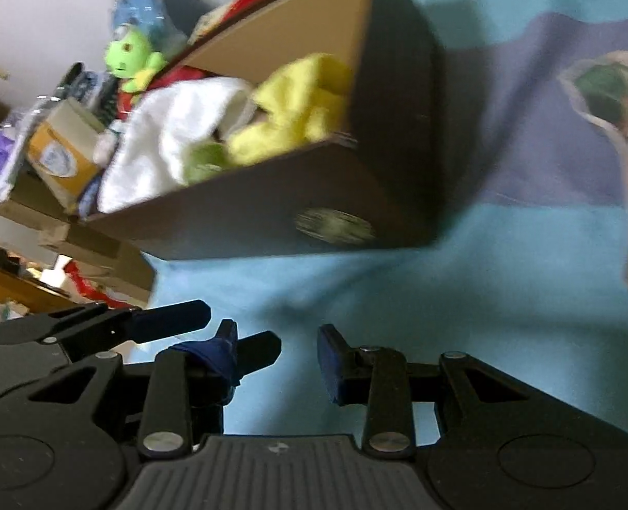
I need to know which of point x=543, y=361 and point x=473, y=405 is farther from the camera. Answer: point x=543, y=361
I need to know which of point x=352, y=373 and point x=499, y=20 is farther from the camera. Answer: point x=499, y=20
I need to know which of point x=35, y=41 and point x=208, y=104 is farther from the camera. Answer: point x=35, y=41
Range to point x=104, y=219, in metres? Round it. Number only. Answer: 0.31
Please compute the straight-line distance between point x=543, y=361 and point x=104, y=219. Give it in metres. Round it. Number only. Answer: 0.34
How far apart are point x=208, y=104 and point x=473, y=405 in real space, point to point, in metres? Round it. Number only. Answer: 0.33
